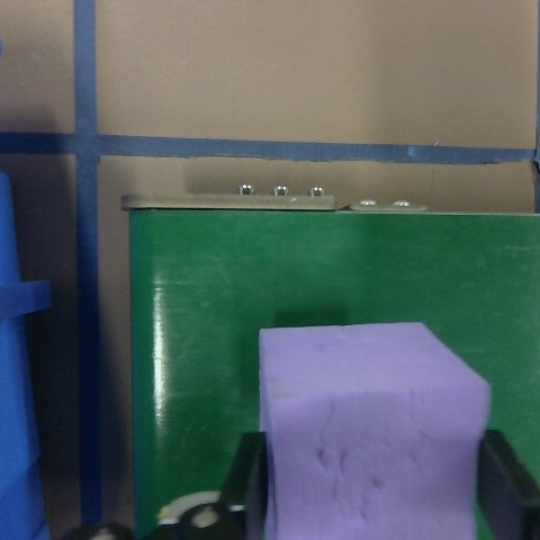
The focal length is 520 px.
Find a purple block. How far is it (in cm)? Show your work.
Pixel: (375, 413)
Endpoints: (266, 431), (483, 431)
Apparent span = 483 − 266 = 217 px
Physical span ≈ 5.6 cm
Depth = focal length × physical span / apparent span = 520 × 5.6 / 217 = 13.4 cm
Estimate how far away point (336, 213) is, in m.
0.207
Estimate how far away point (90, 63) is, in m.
0.253
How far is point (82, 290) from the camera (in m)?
0.257
